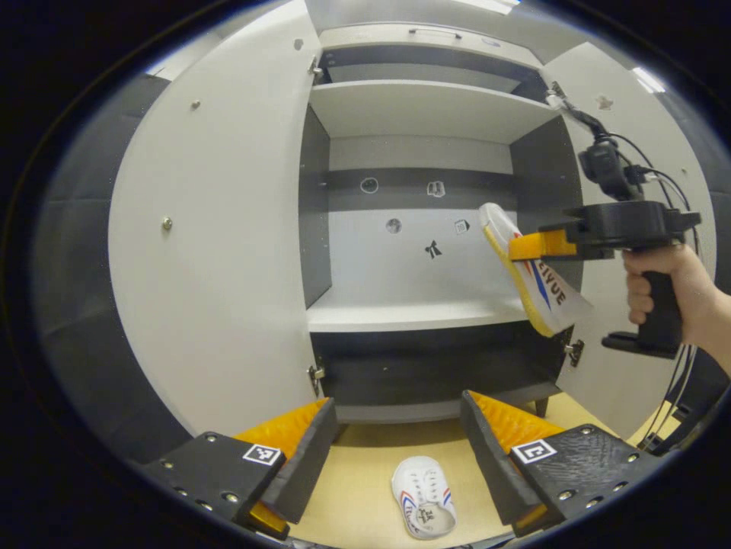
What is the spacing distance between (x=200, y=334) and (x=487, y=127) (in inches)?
26.96

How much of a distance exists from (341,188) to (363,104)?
24.0 cm

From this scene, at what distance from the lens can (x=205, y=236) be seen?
146 mm

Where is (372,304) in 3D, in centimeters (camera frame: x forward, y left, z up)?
(42.7, -1.2, -6.0)

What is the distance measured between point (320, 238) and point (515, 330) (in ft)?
1.83

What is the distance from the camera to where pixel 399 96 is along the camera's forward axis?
1.178ft

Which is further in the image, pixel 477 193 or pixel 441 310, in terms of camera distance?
pixel 477 193

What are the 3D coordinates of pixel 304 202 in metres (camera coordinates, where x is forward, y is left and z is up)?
(0.400, 0.109, 0.142)

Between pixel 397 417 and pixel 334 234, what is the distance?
46.3cm

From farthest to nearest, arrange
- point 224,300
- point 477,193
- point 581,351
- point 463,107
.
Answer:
point 477,193, point 463,107, point 581,351, point 224,300

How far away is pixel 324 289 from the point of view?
1.727 ft

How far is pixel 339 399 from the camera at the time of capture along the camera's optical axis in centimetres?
40.6

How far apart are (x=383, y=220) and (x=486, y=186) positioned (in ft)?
0.94

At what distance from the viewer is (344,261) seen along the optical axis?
1.916 ft

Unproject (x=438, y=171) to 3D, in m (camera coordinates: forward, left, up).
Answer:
(0.530, -0.173, 0.288)

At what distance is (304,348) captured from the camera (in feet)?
1.06

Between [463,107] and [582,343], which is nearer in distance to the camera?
[582,343]

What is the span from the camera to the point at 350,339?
1.981 feet

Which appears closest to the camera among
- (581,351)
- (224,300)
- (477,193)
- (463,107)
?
(224,300)

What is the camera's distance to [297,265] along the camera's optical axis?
32.3cm

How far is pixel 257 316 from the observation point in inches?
8.52

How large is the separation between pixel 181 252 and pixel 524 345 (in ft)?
2.19

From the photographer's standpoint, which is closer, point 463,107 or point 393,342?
point 463,107
